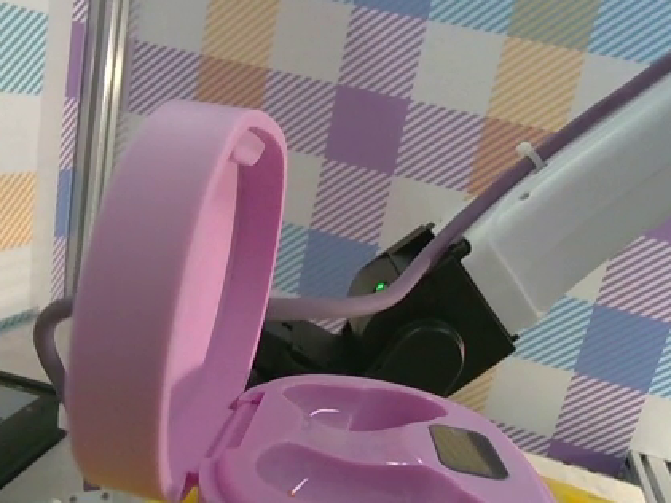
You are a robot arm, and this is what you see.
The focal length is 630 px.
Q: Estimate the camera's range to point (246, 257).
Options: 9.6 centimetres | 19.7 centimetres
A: 9.6 centimetres
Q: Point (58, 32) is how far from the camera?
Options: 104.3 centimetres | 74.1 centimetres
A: 74.1 centimetres
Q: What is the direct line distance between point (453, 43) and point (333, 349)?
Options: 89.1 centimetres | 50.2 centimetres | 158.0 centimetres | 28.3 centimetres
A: 50.2 centimetres
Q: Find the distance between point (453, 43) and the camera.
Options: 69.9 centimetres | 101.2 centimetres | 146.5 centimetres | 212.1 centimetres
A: 69.9 centimetres
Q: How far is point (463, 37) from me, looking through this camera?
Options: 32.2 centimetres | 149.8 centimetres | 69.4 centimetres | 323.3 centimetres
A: 69.4 centimetres
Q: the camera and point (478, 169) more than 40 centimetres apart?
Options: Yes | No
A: Yes
